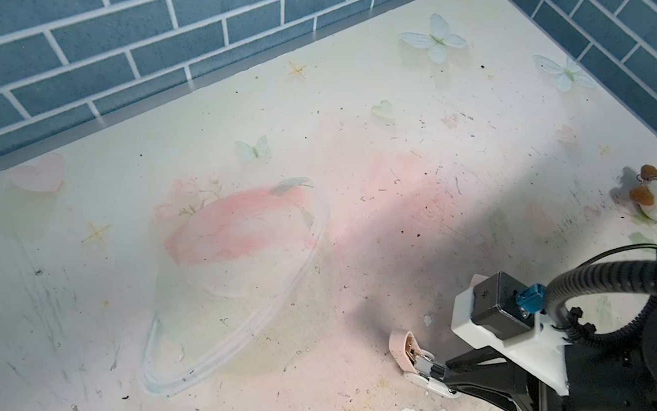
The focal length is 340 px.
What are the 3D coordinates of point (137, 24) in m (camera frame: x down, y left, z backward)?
(-0.184, 0.213, -0.427)

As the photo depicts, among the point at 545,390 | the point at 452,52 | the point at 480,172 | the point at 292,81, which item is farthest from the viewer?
the point at 452,52

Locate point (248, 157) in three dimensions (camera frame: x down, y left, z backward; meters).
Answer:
(-0.051, 0.099, -0.442)

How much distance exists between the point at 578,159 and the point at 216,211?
0.533 metres

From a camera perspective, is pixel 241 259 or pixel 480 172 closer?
pixel 241 259

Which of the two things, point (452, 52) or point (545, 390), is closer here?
point (545, 390)

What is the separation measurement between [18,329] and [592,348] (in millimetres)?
482

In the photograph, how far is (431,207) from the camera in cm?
44.0

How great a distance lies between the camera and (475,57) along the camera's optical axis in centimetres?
59.9

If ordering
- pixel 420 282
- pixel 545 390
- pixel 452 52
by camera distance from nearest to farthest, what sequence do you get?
pixel 545 390 < pixel 420 282 < pixel 452 52

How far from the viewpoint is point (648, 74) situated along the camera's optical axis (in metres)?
0.611

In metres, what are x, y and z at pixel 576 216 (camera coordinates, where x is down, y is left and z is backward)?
(0.017, -0.350, -0.464)

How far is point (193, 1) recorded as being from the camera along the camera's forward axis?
0.450m

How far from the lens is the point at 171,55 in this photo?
0.478 meters

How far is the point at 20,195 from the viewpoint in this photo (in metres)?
0.382

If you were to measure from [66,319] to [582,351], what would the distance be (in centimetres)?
44.2

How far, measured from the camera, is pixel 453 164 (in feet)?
1.575

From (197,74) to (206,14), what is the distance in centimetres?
7.6

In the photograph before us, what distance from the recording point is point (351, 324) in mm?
350

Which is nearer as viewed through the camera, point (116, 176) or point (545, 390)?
point (545, 390)

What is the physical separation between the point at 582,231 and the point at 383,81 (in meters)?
0.348

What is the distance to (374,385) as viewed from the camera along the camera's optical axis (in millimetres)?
321

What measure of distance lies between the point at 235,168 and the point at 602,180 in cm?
53.2
